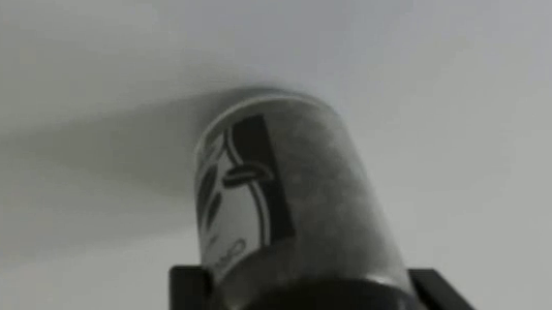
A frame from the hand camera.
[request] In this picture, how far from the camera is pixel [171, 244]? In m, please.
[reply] About 0.223 m from the camera.
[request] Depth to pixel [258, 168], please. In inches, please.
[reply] Roughly 6.6 in.
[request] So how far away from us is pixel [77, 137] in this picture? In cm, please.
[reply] I'd say 20.1 cm.
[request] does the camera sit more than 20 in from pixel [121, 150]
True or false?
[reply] False
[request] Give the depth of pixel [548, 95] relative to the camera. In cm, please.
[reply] That's 20.6 cm.
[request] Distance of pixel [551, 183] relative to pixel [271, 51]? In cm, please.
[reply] I'd say 8.7 cm.
